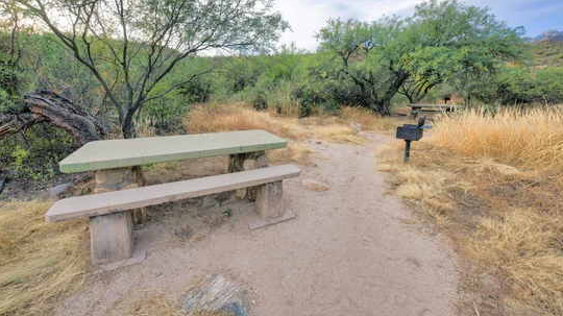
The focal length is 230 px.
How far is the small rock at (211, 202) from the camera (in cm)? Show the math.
Endpoints: (202, 202), (219, 202)
Actual span ≈ 18.9 cm
Span in the image = 219 − 202 = 17 px
Distance = focal length × actual span / span in the image = 230 × 18.9 / 17 = 255.7 cm
